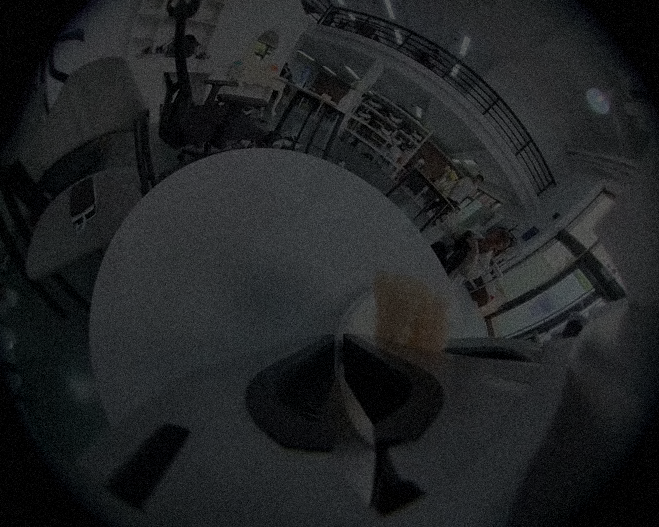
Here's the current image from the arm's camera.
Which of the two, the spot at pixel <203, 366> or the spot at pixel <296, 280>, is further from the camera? The spot at pixel <296, 280>.
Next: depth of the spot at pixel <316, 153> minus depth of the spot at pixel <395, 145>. Around -1.00m.
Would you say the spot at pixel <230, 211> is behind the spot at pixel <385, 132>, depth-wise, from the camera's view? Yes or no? No.
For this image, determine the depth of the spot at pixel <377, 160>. Around 3.48m.
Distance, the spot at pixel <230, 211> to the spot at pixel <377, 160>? Around 4.35m.
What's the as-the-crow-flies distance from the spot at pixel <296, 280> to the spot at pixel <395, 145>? Around 4.16m.
